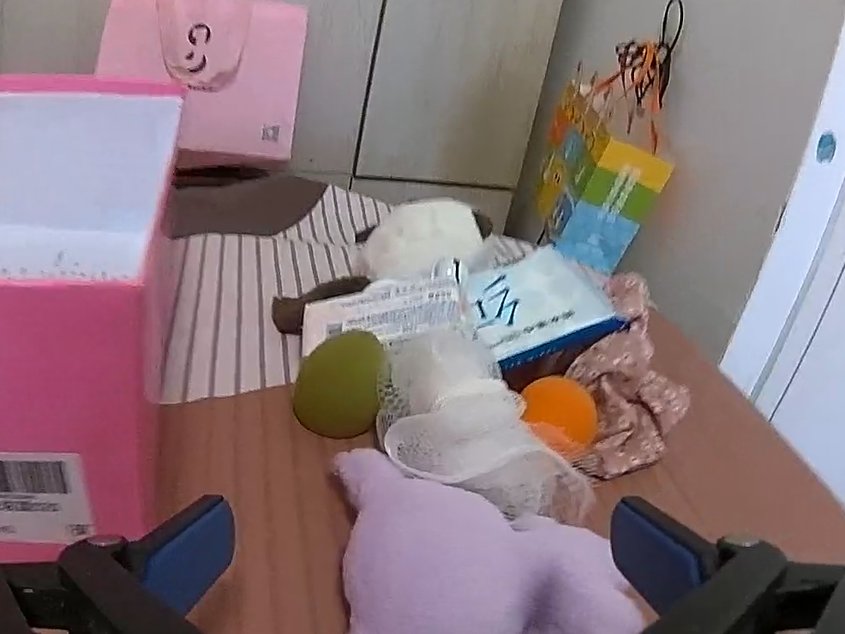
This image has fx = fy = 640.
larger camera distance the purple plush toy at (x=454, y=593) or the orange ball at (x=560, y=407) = The orange ball
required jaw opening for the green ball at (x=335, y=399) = 3.6 centimeters
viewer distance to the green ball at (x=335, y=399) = 27.1 centimeters
